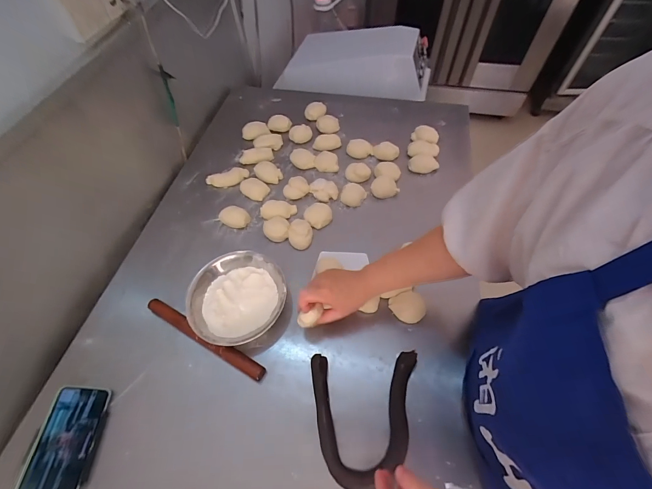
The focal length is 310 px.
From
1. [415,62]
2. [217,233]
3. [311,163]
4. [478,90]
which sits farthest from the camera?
[478,90]

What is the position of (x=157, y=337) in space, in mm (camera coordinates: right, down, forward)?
(-338, 187, 611)

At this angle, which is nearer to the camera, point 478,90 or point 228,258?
point 228,258

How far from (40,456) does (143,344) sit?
201 millimetres

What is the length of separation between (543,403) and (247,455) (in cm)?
45.2

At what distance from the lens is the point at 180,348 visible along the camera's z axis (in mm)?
597

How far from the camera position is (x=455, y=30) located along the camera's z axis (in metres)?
1.58

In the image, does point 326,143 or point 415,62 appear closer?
point 326,143

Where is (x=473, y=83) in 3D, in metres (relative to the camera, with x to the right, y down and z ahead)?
(0.843, -0.924, 1.753)

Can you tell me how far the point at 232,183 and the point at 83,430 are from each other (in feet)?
1.90

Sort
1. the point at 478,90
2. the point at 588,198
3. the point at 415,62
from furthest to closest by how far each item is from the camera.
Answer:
the point at 478,90 > the point at 415,62 > the point at 588,198

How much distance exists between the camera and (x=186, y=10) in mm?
967

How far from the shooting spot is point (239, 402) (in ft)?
1.79

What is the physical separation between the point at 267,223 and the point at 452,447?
54.5 centimetres

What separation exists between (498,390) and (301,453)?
13.06 inches

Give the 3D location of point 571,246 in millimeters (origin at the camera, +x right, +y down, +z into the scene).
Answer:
(185, 2, 231)

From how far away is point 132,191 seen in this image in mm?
738

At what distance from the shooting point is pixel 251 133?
0.89m

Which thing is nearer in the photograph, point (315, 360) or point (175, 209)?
point (315, 360)

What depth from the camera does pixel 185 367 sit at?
581 millimetres

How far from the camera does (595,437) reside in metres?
0.20

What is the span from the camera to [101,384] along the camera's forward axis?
22.09 inches

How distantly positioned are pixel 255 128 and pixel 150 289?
0.52 m
